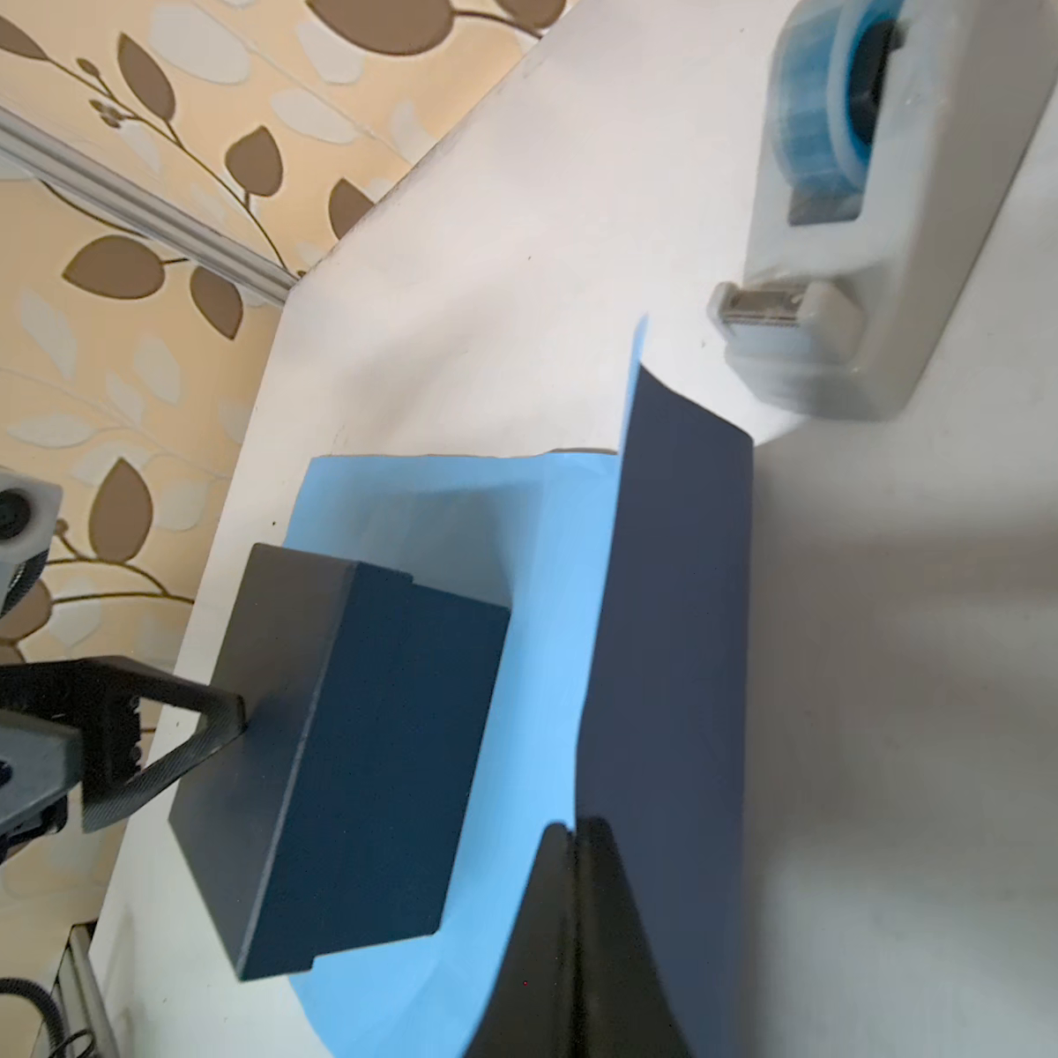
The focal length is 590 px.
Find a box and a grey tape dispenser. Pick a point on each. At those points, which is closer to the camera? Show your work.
Box: pixel (353, 761), depth ≈ 21.3 cm
Grey tape dispenser: pixel (893, 210), depth ≈ 14.6 cm
Comparison: 14.6 < 21.3
Closer: grey tape dispenser
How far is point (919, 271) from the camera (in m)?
0.149
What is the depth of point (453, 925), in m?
0.227
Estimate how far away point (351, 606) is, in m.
0.214
